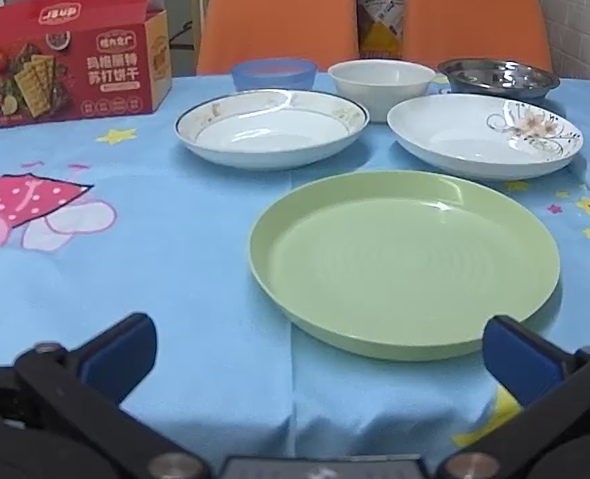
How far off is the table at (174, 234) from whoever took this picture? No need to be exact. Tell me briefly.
Looks like 33 centimetres.
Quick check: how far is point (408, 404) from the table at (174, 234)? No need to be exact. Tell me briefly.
19 centimetres or so.
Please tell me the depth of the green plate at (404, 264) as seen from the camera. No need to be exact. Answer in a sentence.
I'd say 29 centimetres.
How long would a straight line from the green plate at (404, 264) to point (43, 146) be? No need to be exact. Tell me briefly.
roughly 40 centimetres
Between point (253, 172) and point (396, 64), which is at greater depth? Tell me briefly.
Probably point (396, 64).
